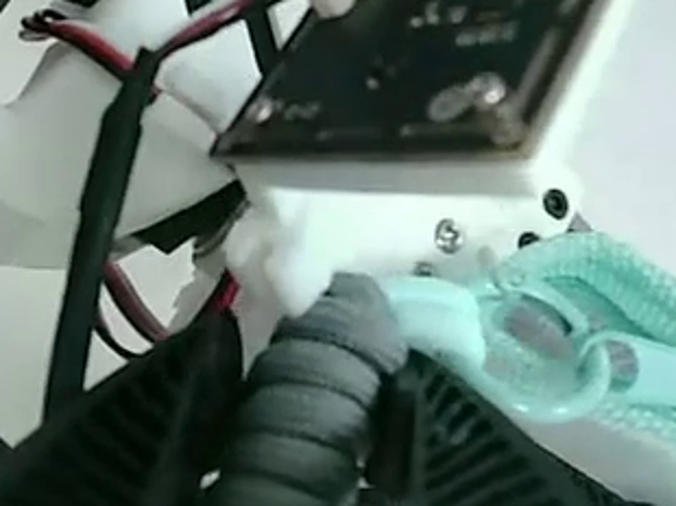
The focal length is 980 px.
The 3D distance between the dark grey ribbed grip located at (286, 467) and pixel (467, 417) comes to 2 cm.
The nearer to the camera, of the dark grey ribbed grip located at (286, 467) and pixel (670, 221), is the dark grey ribbed grip located at (286, 467).
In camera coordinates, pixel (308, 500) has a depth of 12 cm.
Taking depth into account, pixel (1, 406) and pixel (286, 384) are 29 cm apart.
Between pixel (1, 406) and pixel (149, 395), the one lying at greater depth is pixel (1, 406).
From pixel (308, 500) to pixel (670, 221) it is 35 cm.
